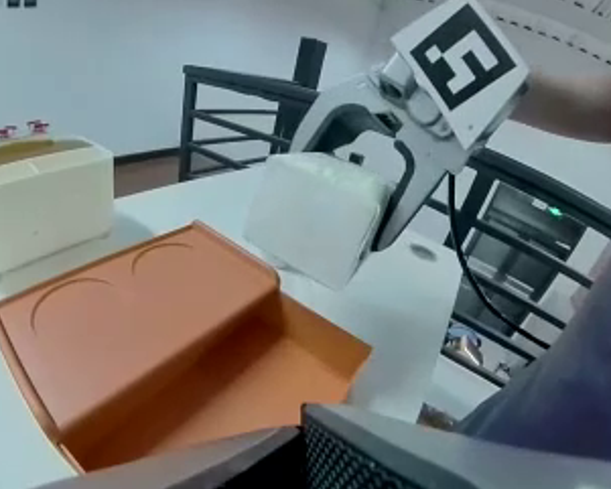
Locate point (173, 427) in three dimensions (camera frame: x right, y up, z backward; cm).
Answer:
(-10.6, -14.7, -20.9)

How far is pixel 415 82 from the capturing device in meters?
0.196

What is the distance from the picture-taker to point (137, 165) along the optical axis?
269.0 centimetres

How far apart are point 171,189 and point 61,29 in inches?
95.85

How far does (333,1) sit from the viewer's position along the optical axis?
11.338 feet

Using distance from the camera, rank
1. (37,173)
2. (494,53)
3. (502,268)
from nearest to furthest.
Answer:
(494,53) < (37,173) < (502,268)

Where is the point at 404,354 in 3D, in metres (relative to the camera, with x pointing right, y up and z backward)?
(0.124, -0.134, -0.357)

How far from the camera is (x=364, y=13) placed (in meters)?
3.946

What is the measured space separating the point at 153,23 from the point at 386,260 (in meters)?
2.916

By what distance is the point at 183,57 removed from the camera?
99.96 inches

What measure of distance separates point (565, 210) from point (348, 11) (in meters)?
4.304

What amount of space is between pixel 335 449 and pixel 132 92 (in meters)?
3.070

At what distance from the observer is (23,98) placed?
167.3 cm

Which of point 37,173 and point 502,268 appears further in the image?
point 502,268

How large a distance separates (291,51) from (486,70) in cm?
394.0

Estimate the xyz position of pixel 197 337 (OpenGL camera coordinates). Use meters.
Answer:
(-0.084, -0.072, -0.222)

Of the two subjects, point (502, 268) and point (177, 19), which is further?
point (502, 268)

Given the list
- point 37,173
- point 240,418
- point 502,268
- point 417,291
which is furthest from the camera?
point 502,268

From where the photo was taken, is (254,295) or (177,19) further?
(177,19)

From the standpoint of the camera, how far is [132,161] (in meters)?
2.641

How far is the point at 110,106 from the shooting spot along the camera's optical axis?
2245 millimetres

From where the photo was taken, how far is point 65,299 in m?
0.211

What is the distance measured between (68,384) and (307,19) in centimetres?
427.6
